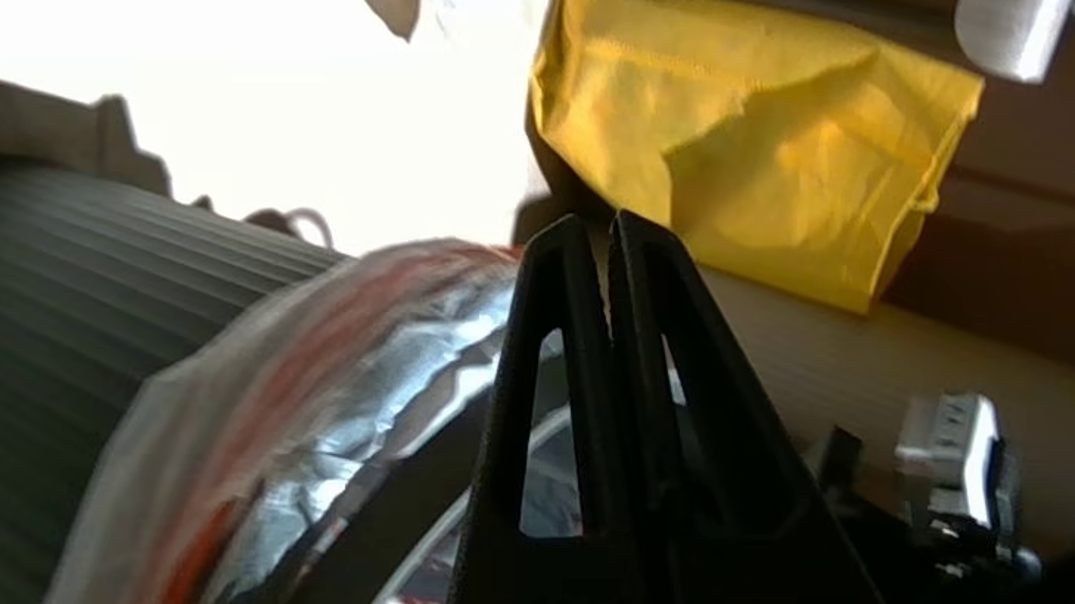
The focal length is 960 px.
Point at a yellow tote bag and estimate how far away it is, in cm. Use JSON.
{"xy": [752, 131], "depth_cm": 76.5}
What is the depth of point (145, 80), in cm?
48.7
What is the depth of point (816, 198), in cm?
76.5
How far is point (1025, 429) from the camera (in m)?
0.766
